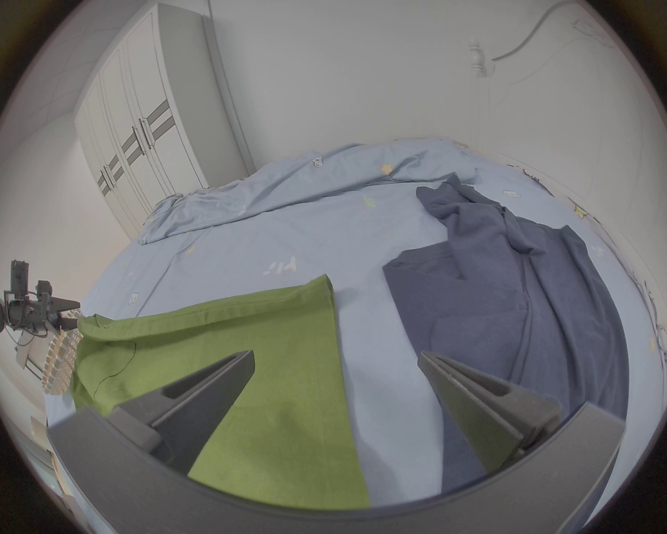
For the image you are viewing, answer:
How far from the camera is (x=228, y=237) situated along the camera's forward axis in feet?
1.22

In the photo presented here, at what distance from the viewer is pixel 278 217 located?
0.39 meters

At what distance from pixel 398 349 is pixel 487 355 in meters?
0.08

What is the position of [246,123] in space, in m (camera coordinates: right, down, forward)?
(-0.669, -1.119, 1.082)

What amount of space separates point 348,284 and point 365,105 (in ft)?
4.49

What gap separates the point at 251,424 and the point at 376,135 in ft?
4.95

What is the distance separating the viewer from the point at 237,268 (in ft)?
0.90

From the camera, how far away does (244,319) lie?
0.19 metres

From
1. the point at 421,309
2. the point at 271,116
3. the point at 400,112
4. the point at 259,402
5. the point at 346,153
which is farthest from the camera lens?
the point at 271,116

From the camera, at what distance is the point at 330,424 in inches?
4.10

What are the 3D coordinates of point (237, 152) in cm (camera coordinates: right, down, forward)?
(-77.0, -92.4, 119.7)

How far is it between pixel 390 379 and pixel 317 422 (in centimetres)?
6.5

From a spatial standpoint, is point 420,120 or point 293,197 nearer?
point 293,197

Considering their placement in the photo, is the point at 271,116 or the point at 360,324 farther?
the point at 271,116

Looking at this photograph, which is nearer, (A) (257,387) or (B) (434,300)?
(A) (257,387)

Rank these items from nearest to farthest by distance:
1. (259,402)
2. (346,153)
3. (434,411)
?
(434,411) < (259,402) < (346,153)

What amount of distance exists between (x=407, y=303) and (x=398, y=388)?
0.08 m

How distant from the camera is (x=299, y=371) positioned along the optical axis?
139mm

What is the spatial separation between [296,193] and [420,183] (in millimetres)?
309

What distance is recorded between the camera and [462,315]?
14.0 centimetres

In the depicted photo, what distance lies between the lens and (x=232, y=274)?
0.27m

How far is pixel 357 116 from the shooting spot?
102.2cm

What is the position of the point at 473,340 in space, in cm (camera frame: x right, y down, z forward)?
(12.0, 6.2, 12.2)
